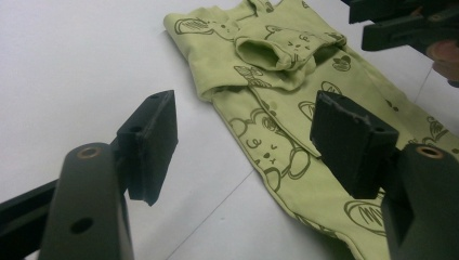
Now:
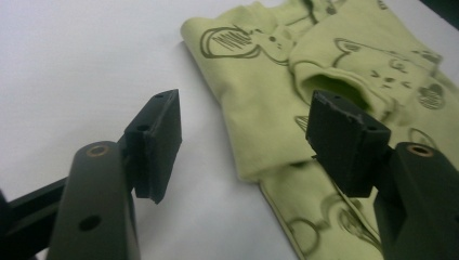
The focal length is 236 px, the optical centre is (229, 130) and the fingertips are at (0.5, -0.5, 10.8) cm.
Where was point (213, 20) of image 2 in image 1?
[184, 14]
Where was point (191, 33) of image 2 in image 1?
[169, 22]
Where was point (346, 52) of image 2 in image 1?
[272, 32]
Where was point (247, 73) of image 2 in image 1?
[202, 40]
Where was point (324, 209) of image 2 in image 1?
[252, 115]
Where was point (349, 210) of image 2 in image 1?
[268, 118]
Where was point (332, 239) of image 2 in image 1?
[255, 128]
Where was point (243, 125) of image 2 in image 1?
[200, 67]
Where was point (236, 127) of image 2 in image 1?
[195, 68]
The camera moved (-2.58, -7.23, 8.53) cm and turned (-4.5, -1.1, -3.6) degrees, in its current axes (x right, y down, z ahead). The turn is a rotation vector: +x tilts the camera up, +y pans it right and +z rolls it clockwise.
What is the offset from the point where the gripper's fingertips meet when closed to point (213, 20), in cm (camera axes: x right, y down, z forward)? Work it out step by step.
Same point in image 1: (184, 14)
Lens distortion: small
Corrected for the turn = (184, 14) rotated by (4.5, 1.1, 3.6) degrees = (195, -12)
Disparity in y = -12 − 20 = -32 px
Pixels from centre = -12 − 130 = -142 px
Depth = (focal length × move down − pixels from centre × move ahead) ÷ disparity = (236 × (-7.23) − (-142) × 8.53) ÷ (-32) = (-1706.28 − (-1211.26)) ÷ (-32) = -495.02 ÷ (-32) = 15.5 cm
Right of the camera = (x − centre x) × depth ÷ focal length = (213 − 229) × 15.5 ÷ 236 = -1.1 cm
Down from the camera = (y − centre y) × depth ÷ focal length = (20 − 130) × 15.5 ÷ 236 = -7.2 cm
From the fingertips = (right, down, depth) − fingertips = (-1.1, -7.2, 15.5) − (0.5, -0.5, 10.8) = (-1.6, -6.7, 4.7) cm
Between the fingers? no
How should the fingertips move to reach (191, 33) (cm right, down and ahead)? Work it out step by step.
Same point in image 1: (169, 22)
Lens distortion: small
Corrected for the turn = (169, 22) rotated by (4.5, 1.1, 3.6) degrees = (179, -4)
Disparity in y = -4 − 33 = -37 px
Pixels from centre = -4 − 130 = -134 px
Depth = (focal length × move down − pixels from centre × move ahead) ÷ disparity = (236 × (-7.23) − (-134) × 8.53) ÷ (-37) = (-1706.28 − (-1143.02)) ÷ (-37) = -563.26 ÷ (-37) = 15.2 cm
Right of the camera = (x − centre x) × depth ÷ focal length = (191 − 229) × 15.2 ÷ 236 = -2.4 cm
Down from the camera = (y − centre y) × depth ÷ focal length = (33 − 130) × 15.2 ÷ 236 = -6.2 cm
From the fingertips = (right, down, depth) − fingertips = (-2.4, -6.2, 15.2) − (0.5, -0.5, 10.8) = (-2.9, -5.7, 4.4) cm
Between the fingers? no
